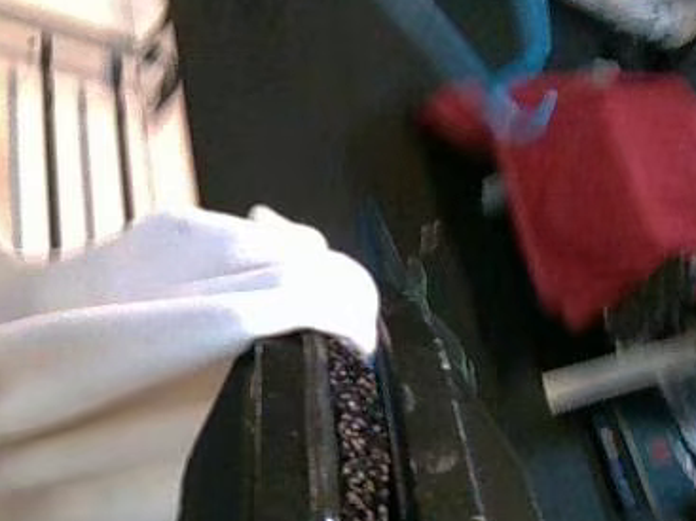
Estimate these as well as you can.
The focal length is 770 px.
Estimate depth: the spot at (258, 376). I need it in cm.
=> Around 8.1 centimetres
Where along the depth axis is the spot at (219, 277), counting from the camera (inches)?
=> Around 3.9 inches
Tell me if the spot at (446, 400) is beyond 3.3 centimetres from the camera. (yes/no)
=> Yes
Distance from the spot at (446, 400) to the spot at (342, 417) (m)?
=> Around 0.011 metres
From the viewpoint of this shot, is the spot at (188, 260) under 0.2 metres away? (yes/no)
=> Yes
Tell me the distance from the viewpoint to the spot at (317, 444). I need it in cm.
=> Around 7.4 centimetres
